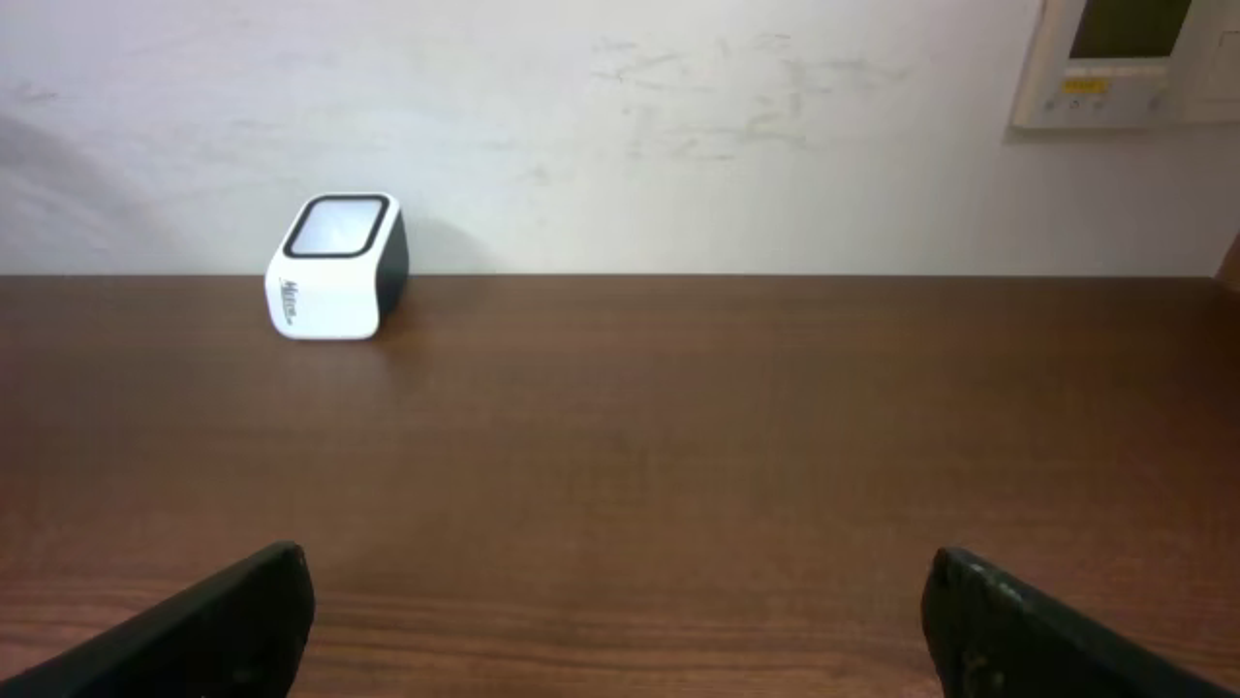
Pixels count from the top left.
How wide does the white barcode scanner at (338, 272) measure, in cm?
11.3 cm
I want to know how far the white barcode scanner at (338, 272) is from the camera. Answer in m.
0.494 m
